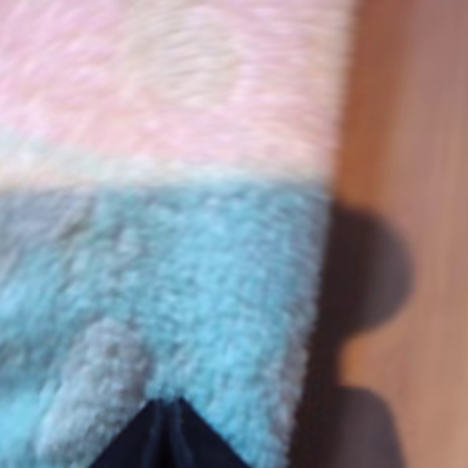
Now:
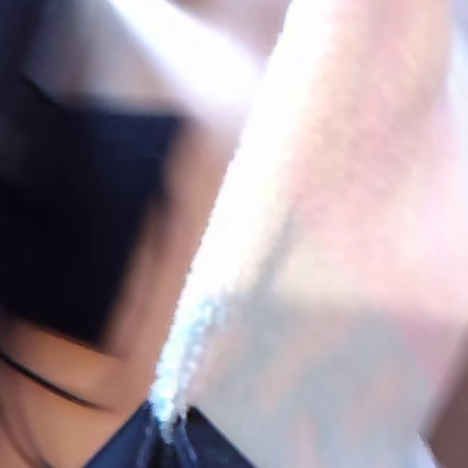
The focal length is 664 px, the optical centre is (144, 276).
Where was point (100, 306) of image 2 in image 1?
out of view
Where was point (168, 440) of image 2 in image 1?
on the gripper
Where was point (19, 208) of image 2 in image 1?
out of view
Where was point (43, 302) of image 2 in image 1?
out of view
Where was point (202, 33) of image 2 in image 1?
out of view
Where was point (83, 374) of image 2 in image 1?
out of view
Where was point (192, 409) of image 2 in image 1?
on the gripper
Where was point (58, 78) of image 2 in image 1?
out of view
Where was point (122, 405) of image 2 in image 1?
out of view
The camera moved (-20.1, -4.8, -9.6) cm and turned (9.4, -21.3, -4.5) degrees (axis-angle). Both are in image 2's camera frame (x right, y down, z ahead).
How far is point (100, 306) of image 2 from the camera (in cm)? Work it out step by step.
Match in image 1: out of view, so can't triangulate
Depth by eye ≈ 45.4 cm
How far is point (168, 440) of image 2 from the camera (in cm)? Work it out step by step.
Match in image 1: it moves with the camera, so can't triangulate
Depth by eye ≈ 11.7 cm
